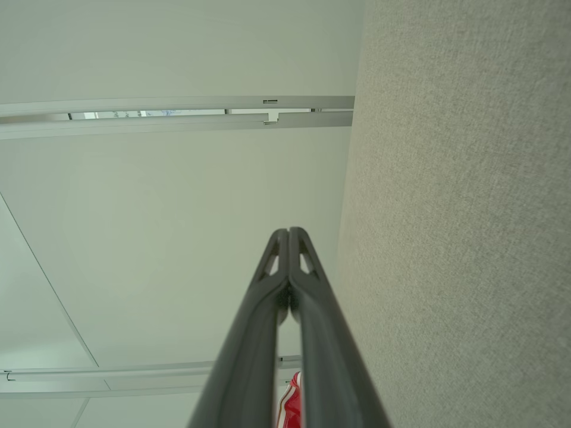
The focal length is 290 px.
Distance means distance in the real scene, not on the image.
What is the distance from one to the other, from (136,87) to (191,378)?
1.02m

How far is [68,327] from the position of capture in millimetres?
940

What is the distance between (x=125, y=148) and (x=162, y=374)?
84.5 centimetres

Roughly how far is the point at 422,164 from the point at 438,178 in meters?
0.02

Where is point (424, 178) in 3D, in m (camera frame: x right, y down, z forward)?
(0.111, -0.028, 0.236)

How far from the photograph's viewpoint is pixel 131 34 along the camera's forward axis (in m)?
0.61

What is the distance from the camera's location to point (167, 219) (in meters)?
0.81

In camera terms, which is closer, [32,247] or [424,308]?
[424,308]

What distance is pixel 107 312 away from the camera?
3.067 ft

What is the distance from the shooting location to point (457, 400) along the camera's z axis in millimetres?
214

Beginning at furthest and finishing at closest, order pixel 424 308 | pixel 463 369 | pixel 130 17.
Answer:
pixel 130 17
pixel 424 308
pixel 463 369

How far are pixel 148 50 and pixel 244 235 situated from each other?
521 millimetres

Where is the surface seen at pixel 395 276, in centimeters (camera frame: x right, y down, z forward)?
(10.9, 6.2, 29.5)

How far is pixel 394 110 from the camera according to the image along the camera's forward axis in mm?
283

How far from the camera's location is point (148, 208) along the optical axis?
0.79 metres

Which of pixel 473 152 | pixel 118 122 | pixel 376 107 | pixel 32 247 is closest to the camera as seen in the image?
pixel 473 152

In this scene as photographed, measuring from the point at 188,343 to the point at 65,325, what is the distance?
407 mm

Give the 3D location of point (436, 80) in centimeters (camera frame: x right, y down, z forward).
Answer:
(11.1, -9.9, 21.6)

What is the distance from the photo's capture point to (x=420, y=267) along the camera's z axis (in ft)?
0.82

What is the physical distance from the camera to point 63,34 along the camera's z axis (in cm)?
59.3

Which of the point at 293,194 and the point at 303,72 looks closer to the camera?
the point at 303,72

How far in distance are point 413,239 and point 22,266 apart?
105.0 centimetres
